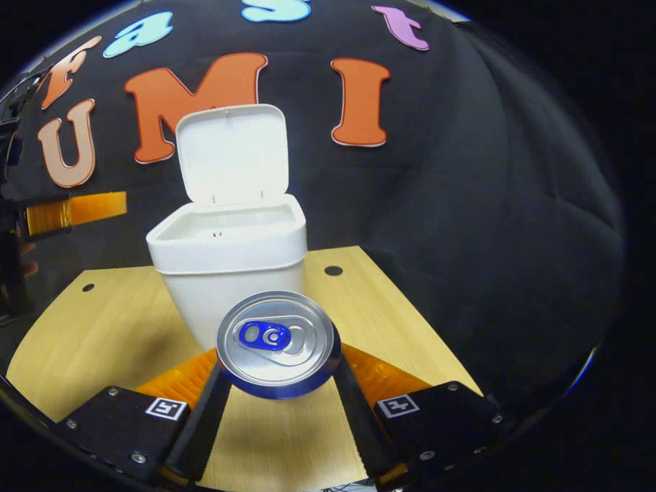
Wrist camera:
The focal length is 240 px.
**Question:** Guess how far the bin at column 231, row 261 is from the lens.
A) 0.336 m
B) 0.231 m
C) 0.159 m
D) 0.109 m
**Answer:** B

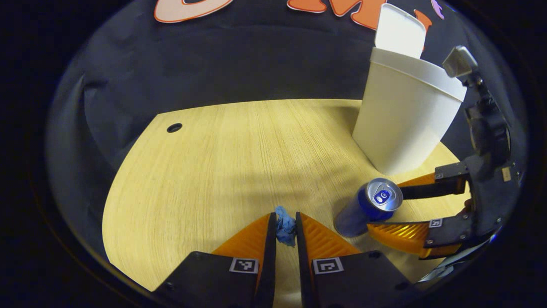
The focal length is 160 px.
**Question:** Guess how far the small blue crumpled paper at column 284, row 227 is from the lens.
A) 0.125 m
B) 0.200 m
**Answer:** A

